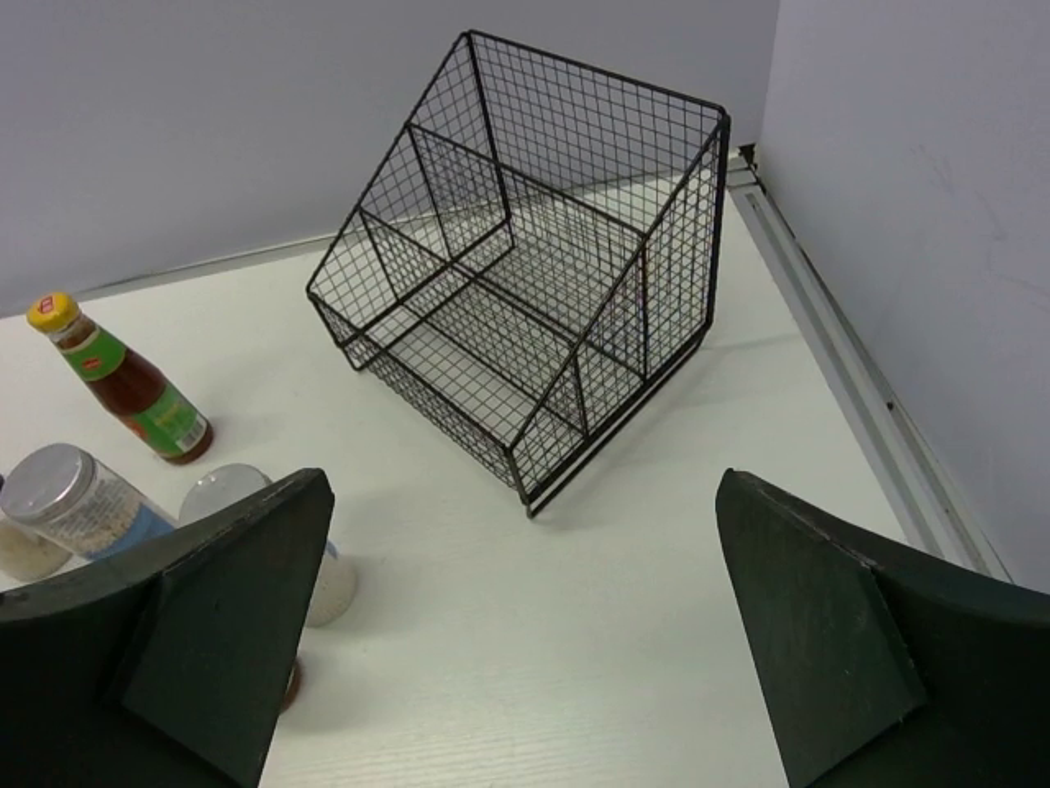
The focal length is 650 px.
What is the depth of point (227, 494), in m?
0.39
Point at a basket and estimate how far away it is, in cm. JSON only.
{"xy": [519, 270], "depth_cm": 68.1}
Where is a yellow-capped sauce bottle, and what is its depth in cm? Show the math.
Location: (133, 389)
Opposite edges: (42, 299), (198, 455)
Size in pixels = sqrt((198 - 42)^2 + (455 - 299)^2) = 221 px
Physical size: about 18.7 cm
Distance = focal length * physical size / size in pixels = 650 * 18.7 / 221 = 55.0 cm
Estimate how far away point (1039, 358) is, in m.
0.39
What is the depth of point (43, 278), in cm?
80.8
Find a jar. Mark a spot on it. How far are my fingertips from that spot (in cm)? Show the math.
Where the fingertips would meet: at (519, 482), depth: about 14.9 cm
Jar: at (59, 493), depth: about 41.7 cm
Ahead = object depth - fingertip depth = 41.7 - 14.9 = 26.8 cm
Right of the fingertips: about -30.0 cm
Down from the fingertips: about 4.6 cm
Distance = sqrt(ahead^2 + right^2 + down^2) = sqrt(26.8^2 + (-30.0)^2 + 4.6^2) = 40.5 cm
